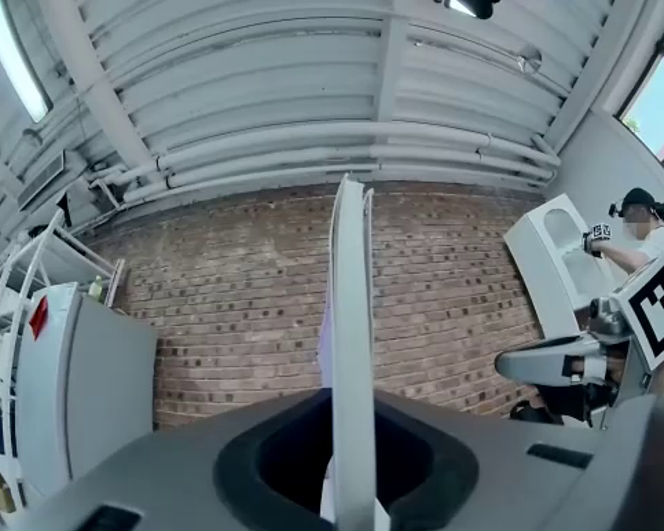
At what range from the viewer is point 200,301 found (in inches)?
42.88

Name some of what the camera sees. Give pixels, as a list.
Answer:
- notebook (351,334)

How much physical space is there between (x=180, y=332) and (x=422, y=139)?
1.95 metres

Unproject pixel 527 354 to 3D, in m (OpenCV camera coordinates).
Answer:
(0.176, 0.076, 0.132)

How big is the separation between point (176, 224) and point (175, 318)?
76.3cm

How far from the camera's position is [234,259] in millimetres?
1221

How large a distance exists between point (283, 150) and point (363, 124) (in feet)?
1.75

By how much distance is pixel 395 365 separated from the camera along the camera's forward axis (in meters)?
0.90

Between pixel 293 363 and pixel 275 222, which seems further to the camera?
pixel 275 222

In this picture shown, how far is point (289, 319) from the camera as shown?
3.369ft

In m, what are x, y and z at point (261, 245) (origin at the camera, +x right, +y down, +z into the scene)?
(-0.431, -0.126, 1.261)

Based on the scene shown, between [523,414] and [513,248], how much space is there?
1035 millimetres

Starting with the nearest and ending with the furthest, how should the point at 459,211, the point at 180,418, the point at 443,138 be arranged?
the point at 180,418
the point at 443,138
the point at 459,211

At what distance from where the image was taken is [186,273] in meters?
1.19

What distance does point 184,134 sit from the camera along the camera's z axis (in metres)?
1.33

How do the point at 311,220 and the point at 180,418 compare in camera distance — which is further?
the point at 311,220

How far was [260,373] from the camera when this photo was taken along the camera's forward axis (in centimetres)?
89.7

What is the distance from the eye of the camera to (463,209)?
1400 millimetres
